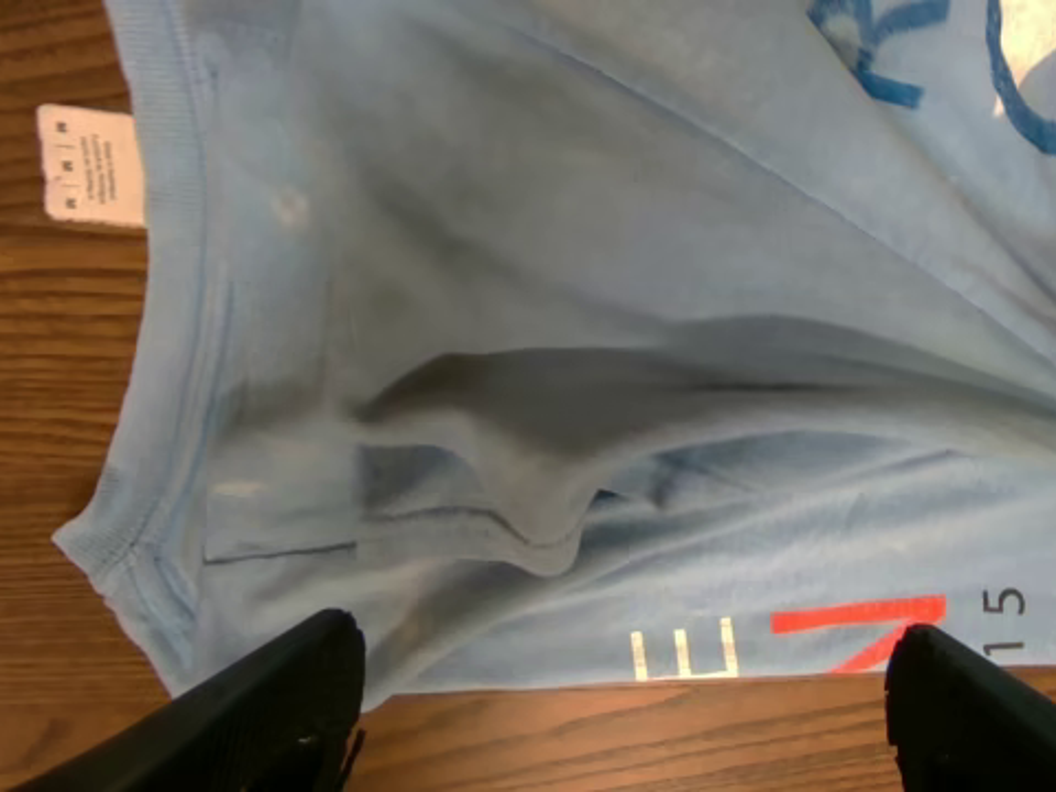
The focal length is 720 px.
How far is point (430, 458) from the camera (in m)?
0.190
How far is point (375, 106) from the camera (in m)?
0.164
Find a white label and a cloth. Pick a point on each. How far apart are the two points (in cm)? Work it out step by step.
White label: at (93, 172), depth ≈ 17.0 cm
Cloth: at (733, 333), depth ≈ 18.0 cm
Difference in the image plane ≈ 16.0 cm
Depth difference = 18.0 − 17.0 = 1.0 cm
Straight-line distance = √(difference in the image plane² + depth difference²) = √(16.0² + 1.0²) = 16.0 cm
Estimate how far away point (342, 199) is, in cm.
17.4
